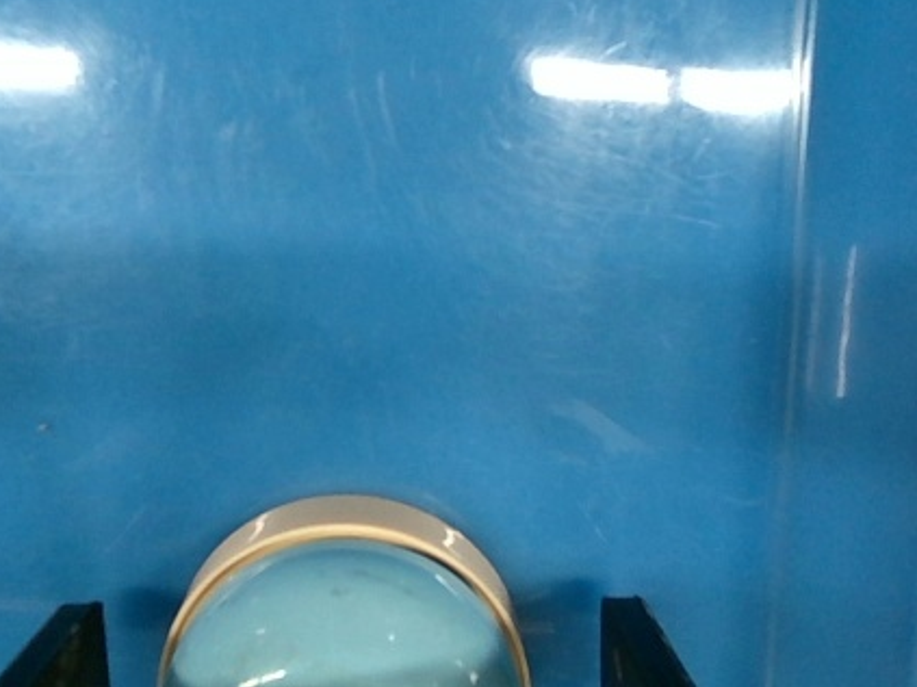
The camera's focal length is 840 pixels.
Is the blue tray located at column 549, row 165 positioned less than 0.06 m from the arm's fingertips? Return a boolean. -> false
